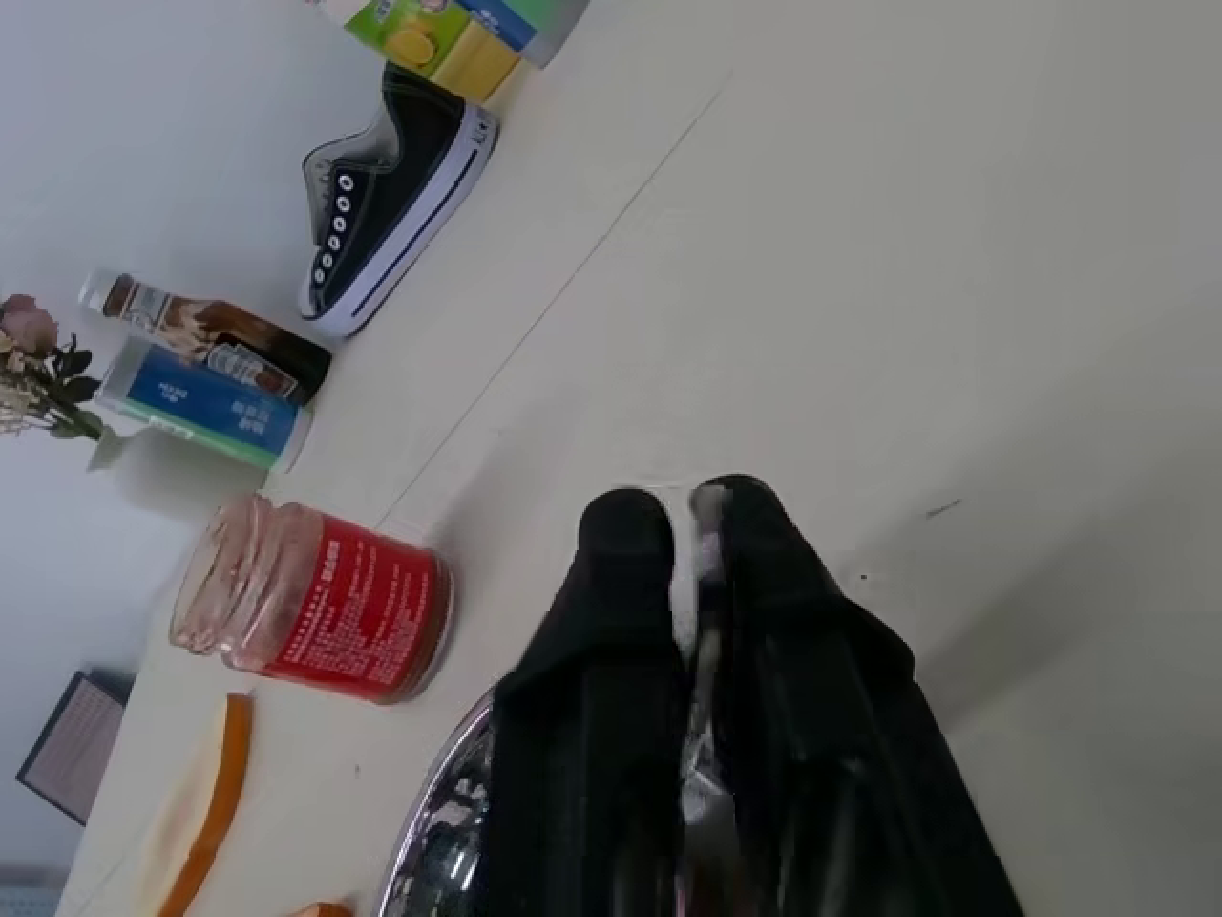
> Does a 0.87 in opening suffice to grasp the jar seen at (302, 597) across its width?
No
> Check the length of the jar seen at (302, 597).
3.5 in
> How far does the jar seen at (302, 597) sit from the toasted slice seen at (193, 822)?
9.7 in
> Estimate how far from the lens the jar seen at (302, 597) is.
9.5 in
